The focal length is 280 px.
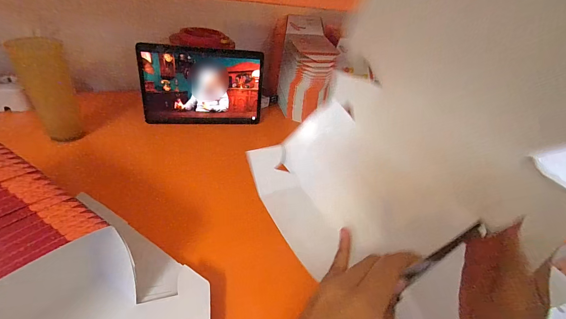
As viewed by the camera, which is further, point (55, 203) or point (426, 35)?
point (426, 35)

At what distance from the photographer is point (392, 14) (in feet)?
2.19

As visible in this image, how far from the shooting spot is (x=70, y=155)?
1.705 feet

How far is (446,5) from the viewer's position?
1.905 feet

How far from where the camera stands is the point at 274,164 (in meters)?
0.38

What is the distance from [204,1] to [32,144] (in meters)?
0.50

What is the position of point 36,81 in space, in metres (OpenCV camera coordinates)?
(-0.437, -0.138, 0.489)

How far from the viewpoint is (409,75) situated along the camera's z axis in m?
0.69

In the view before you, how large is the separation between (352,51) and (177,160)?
0.52 metres

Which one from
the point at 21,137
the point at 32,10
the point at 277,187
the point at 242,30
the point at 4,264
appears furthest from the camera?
the point at 242,30

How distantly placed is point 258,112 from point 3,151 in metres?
0.45

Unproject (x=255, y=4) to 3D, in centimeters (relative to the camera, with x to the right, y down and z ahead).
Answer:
(-7.2, -40.1, 72.6)

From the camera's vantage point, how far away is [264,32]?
0.77 metres

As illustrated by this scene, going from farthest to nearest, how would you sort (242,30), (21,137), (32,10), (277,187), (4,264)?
1. (242,30)
2. (32,10)
3. (21,137)
4. (277,187)
5. (4,264)

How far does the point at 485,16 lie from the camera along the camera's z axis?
0.55 metres

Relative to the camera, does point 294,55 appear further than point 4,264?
Yes

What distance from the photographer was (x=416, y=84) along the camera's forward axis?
0.69 metres

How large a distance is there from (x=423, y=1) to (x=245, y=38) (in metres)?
0.44

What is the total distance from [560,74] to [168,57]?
637 mm

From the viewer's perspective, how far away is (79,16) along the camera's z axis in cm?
61.1

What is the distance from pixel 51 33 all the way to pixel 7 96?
0.16 metres

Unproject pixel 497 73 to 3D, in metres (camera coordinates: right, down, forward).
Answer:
(0.383, -0.154, 0.502)

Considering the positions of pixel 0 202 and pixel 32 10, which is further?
pixel 32 10
